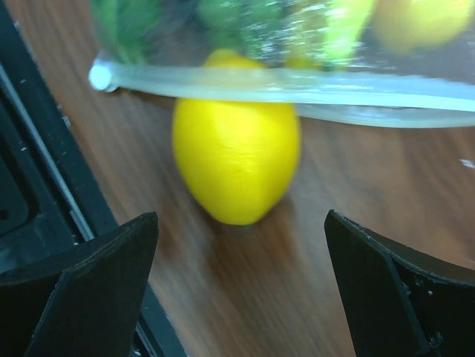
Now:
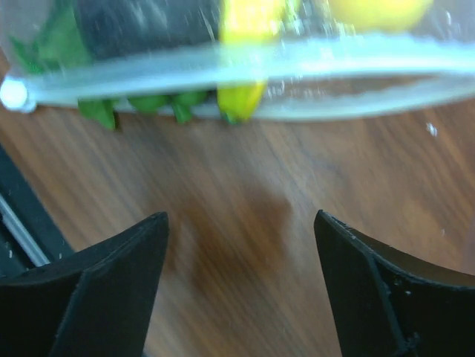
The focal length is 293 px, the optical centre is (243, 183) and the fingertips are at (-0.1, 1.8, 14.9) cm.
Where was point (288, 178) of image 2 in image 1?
[329, 198]
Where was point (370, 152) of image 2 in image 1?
[407, 181]
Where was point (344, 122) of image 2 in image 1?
[384, 150]
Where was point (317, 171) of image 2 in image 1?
[357, 195]
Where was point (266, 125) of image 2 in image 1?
[314, 148]
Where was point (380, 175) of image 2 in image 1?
[415, 202]
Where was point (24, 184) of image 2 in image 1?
[92, 181]
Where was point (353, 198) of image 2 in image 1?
[388, 222]
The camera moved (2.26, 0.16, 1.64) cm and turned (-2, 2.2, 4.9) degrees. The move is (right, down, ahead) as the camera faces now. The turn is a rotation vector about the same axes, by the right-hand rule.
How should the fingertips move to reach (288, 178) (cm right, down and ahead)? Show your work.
In image 1: (329, 198)
Lens distortion: small
With the camera's turn undone = (329, 198) rotated by (2, -2.2, -4.9) degrees = (317, 181)
Parallax in x = 317 − 288 = 29 px
Pixels from centre = 317 − 243 = 74 px
Depth = (focal length × move right − pixels from centre × move ahead) ÷ parallax = (293 × 2.26 − 74 × 1.64) ÷ 29 = (662.18 − 121.36) ÷ 29 = 540.82 ÷ 29 = 18.6 cm
Right of the camera = (x − centre x) × depth ÷ focal length = (288 − 243) × 18.6 ÷ 293 = 2.9 cm
Down from the camera = (y − centre y) × depth ÷ focal length = (178 − 183) × 18.6 ÷ 293 = -0.3 cm
Offset = (right, down, depth) − fingertips = (2.9, -0.3, 18.6) − (-0.1, 1.8, 14.9) = (3.0, -2.1, 3.7) cm
Between the fingers? no
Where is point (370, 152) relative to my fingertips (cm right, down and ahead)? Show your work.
In image 1: (407, 181)
Lens distortion: small
With the camera's turn undone = (407, 181) rotated by (2, -2.2, -4.9) degrees = (392, 158)
Parallax in x = 392 − 370 = 22 px
Pixels from centre = 392 − 243 = 149 px
Depth = (focal length × move right − pixels from centre × move ahead) ÷ parallax = (293 × 2.26 − 149 × 1.64) ÷ 22 = (662.18 − 244.36) ÷ 22 = 417.82 ÷ 22 = 19.0 cm
Right of the camera = (x − centre x) × depth ÷ focal length = (370 − 243) × 19.0 ÷ 293 = 8.2 cm
Down from the camera = (y − centre y) × depth ÷ focal length = (152 − 183) × 19.0 ÷ 293 = -2.0 cm
Offset = (right, down, depth) − fingertips = (8.2, -2.0, 19.0) − (-0.1, 1.8, 14.9) = (8.3, -3.8, 4.1) cm
Between the fingers? no
